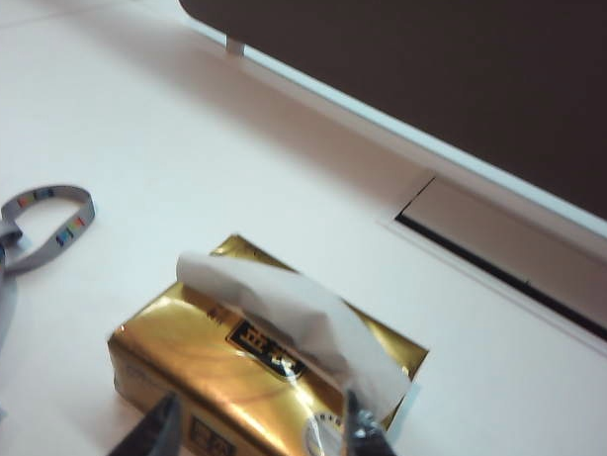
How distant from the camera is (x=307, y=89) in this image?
562mm

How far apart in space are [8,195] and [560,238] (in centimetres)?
48.1

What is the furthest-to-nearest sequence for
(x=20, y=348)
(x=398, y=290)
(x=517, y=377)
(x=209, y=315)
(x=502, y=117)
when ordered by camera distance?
(x=502, y=117)
(x=398, y=290)
(x=517, y=377)
(x=20, y=348)
(x=209, y=315)

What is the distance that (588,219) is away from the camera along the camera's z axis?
1.508ft

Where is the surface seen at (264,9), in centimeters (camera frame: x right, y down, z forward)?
(-4.5, -25.3, 52.0)

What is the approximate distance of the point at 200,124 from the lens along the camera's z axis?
0.468 meters

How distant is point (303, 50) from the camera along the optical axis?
518 mm

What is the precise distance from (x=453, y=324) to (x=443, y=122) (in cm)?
22.5

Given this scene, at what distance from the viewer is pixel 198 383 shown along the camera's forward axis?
0.208 meters

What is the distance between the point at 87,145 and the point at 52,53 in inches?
7.40

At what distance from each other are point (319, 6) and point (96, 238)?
12.92 inches

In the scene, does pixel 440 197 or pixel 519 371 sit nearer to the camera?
pixel 519 371

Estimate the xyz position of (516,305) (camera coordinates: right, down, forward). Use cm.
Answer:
(17.0, 6.1, 35.9)

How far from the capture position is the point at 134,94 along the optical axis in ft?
1.597

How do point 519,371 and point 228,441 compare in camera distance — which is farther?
point 519,371

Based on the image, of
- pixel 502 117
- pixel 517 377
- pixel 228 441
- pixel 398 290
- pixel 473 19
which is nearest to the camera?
pixel 228 441

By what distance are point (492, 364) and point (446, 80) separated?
26.9 cm

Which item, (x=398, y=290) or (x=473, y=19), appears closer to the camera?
(x=398, y=290)

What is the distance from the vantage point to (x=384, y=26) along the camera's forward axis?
1.466ft

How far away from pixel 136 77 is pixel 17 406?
14.97 inches

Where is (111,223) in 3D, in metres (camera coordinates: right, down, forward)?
(-0.148, -0.004, 0.350)

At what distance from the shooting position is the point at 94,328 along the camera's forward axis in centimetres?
28.4

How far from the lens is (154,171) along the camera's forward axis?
1.318 ft
